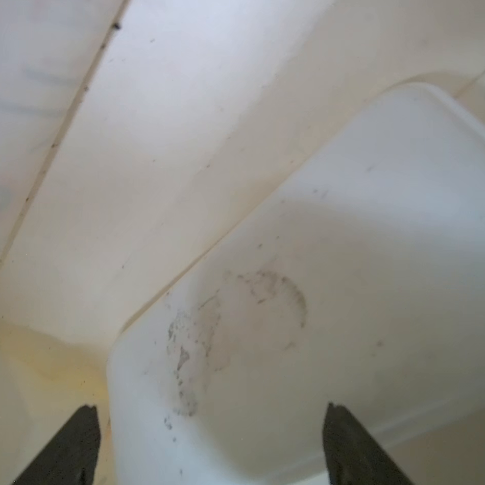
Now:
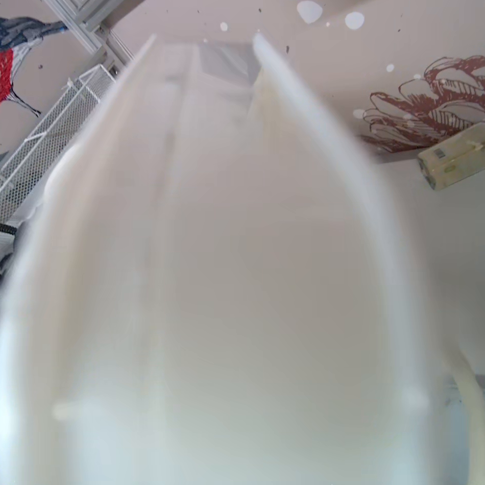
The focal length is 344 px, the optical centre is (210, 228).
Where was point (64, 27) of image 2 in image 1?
out of view
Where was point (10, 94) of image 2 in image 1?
out of view
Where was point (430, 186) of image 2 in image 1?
out of view
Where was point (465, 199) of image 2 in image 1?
out of view
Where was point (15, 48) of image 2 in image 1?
out of view
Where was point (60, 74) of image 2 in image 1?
out of view
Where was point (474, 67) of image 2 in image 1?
out of view
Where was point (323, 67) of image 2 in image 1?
out of view
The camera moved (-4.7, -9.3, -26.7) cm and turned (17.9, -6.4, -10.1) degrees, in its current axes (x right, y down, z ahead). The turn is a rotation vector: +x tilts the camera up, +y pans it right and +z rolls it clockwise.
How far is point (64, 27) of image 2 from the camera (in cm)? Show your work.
Match in image 1: out of view, so can't triangulate
Depth ≈ 60.9 cm
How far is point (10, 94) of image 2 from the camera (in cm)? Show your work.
Match in image 1: out of view, so can't triangulate
Depth ≈ 55.2 cm
